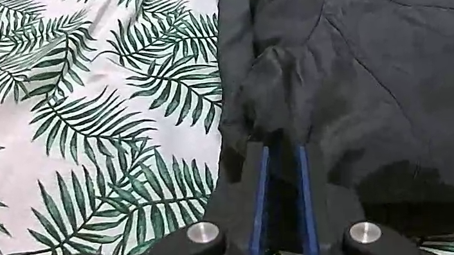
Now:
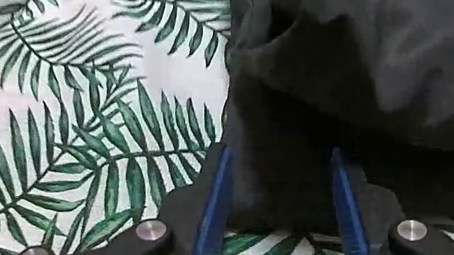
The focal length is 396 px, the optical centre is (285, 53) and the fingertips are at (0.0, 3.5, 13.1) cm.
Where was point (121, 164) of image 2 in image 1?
[147, 209]
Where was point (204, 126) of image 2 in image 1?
[205, 180]
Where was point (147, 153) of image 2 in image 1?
[164, 200]
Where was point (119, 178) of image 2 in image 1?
[146, 218]
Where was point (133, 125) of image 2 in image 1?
[153, 182]
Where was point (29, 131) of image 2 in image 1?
[74, 187]
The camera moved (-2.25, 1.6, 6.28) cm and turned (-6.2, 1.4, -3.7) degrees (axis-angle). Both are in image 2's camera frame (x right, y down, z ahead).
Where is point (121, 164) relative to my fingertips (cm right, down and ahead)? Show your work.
Match in image 1: (147, 209)
Lens distortion: too large to triangulate
Estimated depth ≈ 14.4 cm
Right of the camera ≈ -6.5 cm
Down from the camera ≈ 4.4 cm
Offset = (right, down, depth) - fingertips = (-6.5, 4.4, 14.4) - (0.0, 3.5, 13.1) = (-6.5, 0.9, 1.3) cm
Would closing now pinch that exact spot? no
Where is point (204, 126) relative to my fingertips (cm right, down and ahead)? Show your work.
Match in image 1: (205, 180)
Lens distortion: too large to triangulate
Estimated depth ≈ 17.3 cm
Right of the camera = (x - centre x) × depth / focal length = (204 - 285) × 17.3 / 396 = -3.5 cm
Down from the camera = (y - centre y) × depth / focal length = (126 - 53) × 17.3 / 396 = 3.2 cm
Offset = (right, down, depth) - fingertips = (-3.5, 3.2, 17.3) - (0.0, 3.5, 13.1) = (-3.5, -0.3, 4.2) cm
Would closing now pinch that exact spot? no
